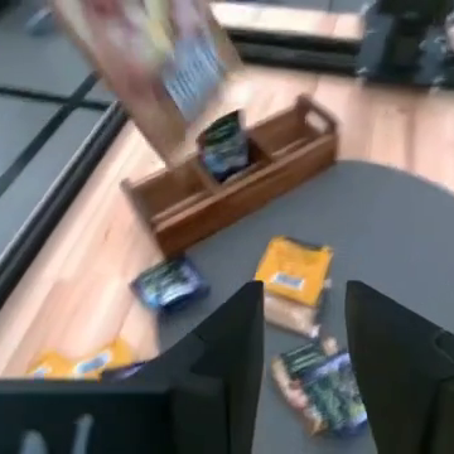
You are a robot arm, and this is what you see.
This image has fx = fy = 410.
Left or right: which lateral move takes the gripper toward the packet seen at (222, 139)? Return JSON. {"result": "left"}
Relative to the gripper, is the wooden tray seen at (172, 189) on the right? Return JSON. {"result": false}
